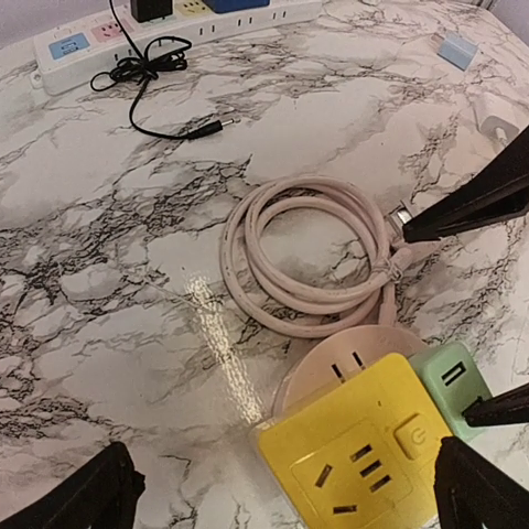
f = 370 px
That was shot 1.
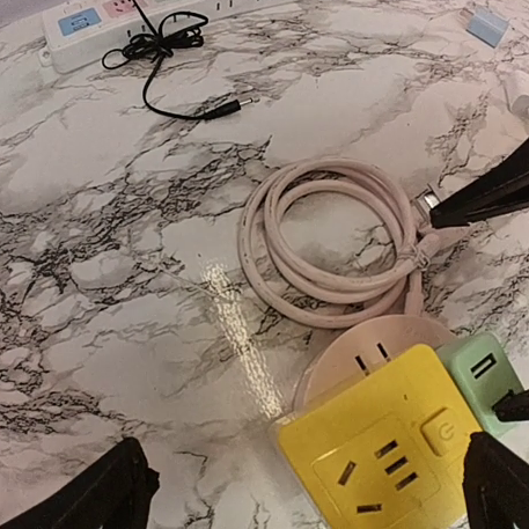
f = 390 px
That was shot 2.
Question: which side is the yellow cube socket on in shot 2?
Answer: right

